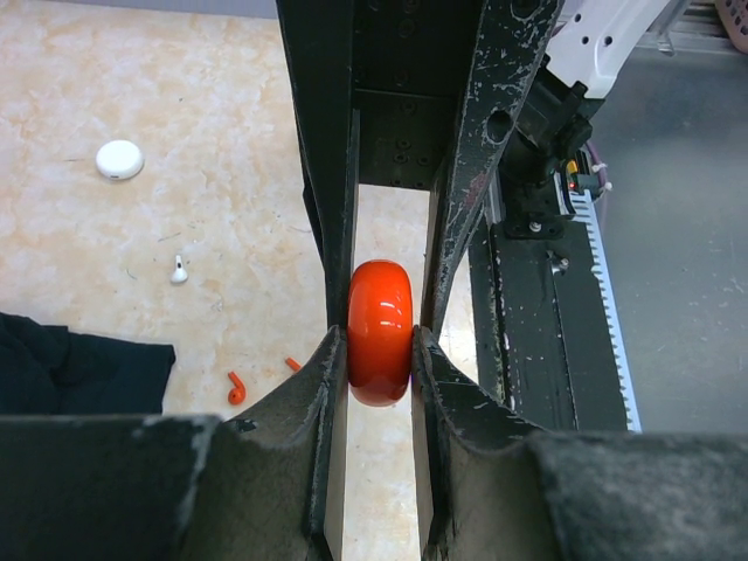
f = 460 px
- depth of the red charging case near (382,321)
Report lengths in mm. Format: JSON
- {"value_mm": 133}
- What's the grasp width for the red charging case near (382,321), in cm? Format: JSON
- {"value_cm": 2.0}
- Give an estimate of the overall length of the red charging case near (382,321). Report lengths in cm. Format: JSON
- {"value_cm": 4.6}
